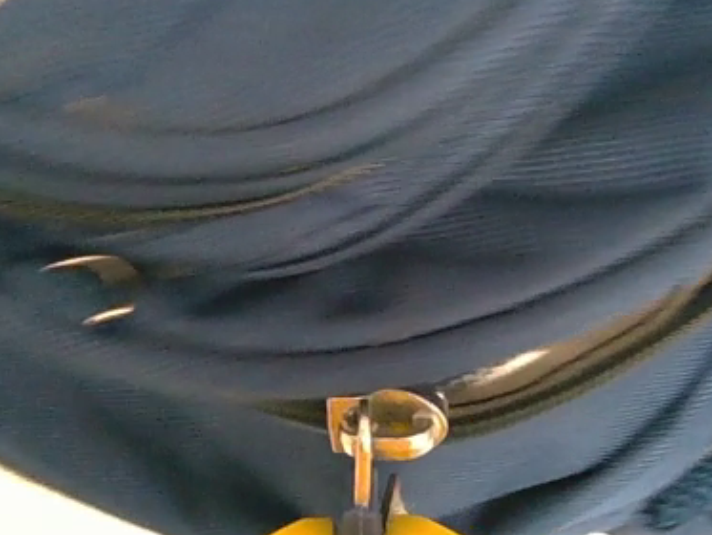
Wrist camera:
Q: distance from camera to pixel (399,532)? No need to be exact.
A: 9 cm
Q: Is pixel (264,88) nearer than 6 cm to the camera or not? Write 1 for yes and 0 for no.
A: 0
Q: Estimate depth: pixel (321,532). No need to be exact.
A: 9 cm
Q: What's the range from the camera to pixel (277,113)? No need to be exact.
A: 10 cm
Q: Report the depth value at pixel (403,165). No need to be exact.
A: 10 cm
